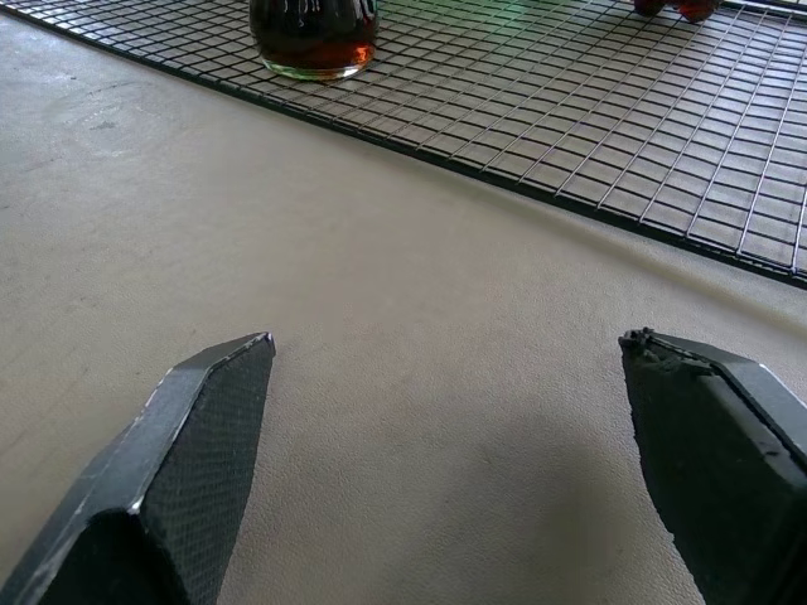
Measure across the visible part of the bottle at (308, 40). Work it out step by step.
Actual span ≈ 4.9 cm
Edge pixels: (256, 40), (375, 40)
Span in the image = 375 - 256 = 119 px
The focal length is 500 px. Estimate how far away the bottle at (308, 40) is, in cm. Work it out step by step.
Depth = focal length × actual span / span in the image = 500 × 4.9 / 119 = 20.6 cm
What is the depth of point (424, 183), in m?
0.16
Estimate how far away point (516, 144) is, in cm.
18.1
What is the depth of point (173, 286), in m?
0.13
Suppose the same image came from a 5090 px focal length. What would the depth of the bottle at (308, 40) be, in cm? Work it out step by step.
Depth = focal length × actual span / span in the image = 5090 × 4.9 / 119 = 209.6 cm
